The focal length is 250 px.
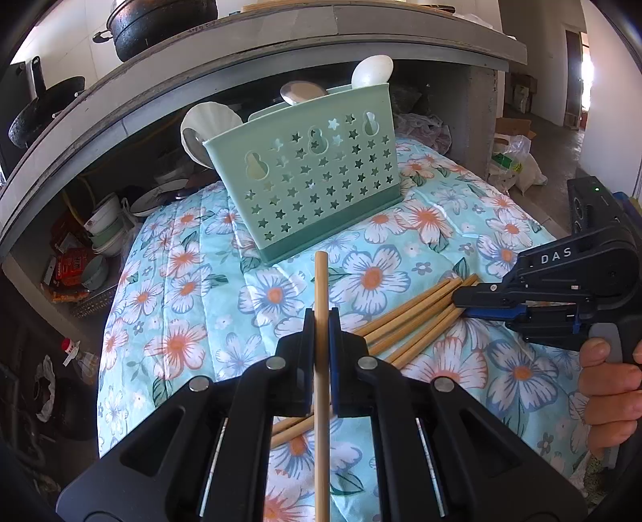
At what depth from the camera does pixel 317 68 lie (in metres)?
0.55

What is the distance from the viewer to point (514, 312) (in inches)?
5.44

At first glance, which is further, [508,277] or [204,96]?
[204,96]

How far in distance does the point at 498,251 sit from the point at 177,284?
354 millimetres

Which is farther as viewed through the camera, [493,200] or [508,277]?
[493,200]

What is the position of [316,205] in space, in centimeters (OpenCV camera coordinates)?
(-0.6, -5.0, 24.6)

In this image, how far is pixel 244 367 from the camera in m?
0.17

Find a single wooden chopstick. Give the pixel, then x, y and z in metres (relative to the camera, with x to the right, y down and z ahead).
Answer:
(321, 361), at (0.000, 0.047, 0.102)

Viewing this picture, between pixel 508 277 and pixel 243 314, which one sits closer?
pixel 508 277

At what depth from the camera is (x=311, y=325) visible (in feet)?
0.35

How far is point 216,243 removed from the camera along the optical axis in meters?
0.29

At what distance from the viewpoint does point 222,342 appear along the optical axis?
192mm

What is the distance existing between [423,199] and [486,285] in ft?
0.49

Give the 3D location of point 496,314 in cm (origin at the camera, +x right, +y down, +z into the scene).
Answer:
(13.0, 4.4, 14.7)

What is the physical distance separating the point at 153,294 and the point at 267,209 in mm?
175

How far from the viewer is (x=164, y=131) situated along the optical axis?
2.062 ft

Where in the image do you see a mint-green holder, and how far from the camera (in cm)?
[313,177], 22.6 cm

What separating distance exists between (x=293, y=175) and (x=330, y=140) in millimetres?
48

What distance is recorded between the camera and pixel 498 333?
0.484 feet
